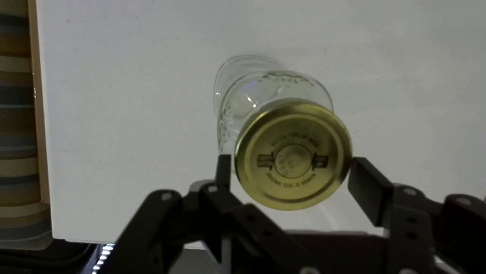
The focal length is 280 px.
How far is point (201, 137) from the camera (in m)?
0.333
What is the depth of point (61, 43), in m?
0.282
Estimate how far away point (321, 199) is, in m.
0.165
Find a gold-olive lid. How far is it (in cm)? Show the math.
Position in the image: (294, 154)
Edges: (237, 140), (347, 170)
Size in pixels = √((347 - 237)² + (170 - 140)²) = 114 px
Actual size ≈ 6.7 cm
Depth = focal length × actual size / size in pixels = 280 × 6.7 / 114 = 16.5 cm
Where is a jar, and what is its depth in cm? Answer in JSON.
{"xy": [284, 135], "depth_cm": 15.2}
